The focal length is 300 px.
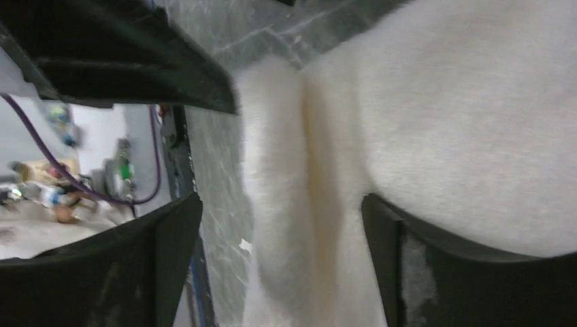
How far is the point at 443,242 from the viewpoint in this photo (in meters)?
0.079

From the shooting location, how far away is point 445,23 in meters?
0.094

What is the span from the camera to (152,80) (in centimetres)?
12.8

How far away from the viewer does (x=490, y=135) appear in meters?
0.090

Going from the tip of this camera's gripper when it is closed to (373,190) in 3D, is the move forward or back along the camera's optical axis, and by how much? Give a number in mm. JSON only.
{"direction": "back", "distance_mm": 23}

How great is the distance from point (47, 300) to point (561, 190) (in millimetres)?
121

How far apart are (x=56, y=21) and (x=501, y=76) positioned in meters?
0.151

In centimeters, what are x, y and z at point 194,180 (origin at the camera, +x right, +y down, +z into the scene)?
(-12.8, 2.4, 38.3)

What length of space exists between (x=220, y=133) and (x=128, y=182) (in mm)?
672

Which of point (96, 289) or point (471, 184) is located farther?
point (471, 184)

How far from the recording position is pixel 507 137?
0.284ft

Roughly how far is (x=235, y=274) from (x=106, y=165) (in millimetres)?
924

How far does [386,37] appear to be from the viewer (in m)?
0.111

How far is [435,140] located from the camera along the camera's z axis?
4.06 inches

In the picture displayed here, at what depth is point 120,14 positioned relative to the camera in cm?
9.5

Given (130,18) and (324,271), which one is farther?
(324,271)

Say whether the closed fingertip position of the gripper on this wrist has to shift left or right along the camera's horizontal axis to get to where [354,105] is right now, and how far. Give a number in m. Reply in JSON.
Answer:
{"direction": "right", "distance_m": 0.032}

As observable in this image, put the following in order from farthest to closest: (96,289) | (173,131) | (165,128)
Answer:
(165,128) → (173,131) → (96,289)

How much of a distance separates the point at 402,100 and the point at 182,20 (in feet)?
1.148

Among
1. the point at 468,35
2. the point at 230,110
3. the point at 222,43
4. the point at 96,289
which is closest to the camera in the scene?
the point at 96,289

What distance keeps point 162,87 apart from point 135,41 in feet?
0.085

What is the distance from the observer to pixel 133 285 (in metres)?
0.077

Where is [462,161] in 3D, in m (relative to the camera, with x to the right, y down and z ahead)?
(0.056, 0.000, 0.097)

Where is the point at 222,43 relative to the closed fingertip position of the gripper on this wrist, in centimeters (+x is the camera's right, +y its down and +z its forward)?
(-6.2, -13.1, 12.9)

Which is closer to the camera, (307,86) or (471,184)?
(471,184)

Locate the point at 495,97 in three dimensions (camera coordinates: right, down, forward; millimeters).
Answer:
(60, -19, 87)

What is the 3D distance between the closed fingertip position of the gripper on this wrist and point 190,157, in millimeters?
275
